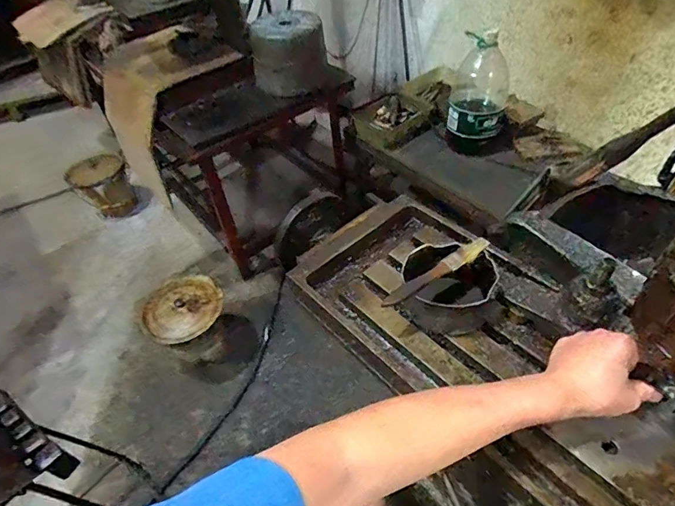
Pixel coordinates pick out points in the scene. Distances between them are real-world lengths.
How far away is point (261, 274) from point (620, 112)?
1.420 meters

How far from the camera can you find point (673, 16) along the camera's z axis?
1220mm

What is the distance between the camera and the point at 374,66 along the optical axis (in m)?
2.121

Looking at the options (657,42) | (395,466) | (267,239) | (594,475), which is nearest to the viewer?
(395,466)

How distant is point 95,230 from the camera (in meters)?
2.020

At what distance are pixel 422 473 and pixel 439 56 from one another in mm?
1926

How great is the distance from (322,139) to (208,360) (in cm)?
143.4

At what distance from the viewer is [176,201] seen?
2.050 metres

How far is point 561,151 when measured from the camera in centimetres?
148.4

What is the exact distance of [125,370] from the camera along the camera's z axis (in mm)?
1545

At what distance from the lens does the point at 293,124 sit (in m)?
2.480

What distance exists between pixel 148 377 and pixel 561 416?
1458mm

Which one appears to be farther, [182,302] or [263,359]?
[263,359]

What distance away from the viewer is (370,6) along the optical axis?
1958 mm

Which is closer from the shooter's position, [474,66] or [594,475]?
[594,475]

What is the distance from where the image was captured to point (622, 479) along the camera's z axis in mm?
395

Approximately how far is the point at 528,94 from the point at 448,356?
1.527 metres

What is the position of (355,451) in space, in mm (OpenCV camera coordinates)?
(12, 140, 313)

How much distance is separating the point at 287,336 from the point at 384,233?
38.91 inches

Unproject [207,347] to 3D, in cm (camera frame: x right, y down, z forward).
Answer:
(-44.4, 32.3, 150.8)

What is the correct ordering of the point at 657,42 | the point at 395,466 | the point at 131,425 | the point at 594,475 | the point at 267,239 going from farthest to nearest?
the point at 267,239 > the point at 131,425 > the point at 657,42 > the point at 594,475 > the point at 395,466

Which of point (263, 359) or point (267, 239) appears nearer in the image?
point (263, 359)

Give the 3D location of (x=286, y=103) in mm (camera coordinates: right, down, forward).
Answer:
(-167, -486, 1431)
